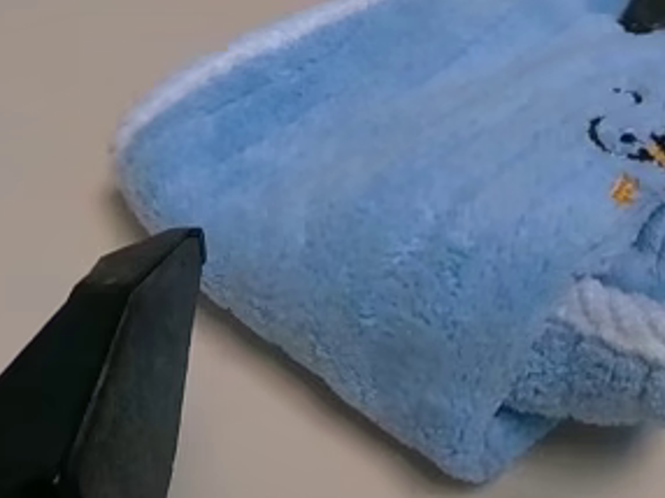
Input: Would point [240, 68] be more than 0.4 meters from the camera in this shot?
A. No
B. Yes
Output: A
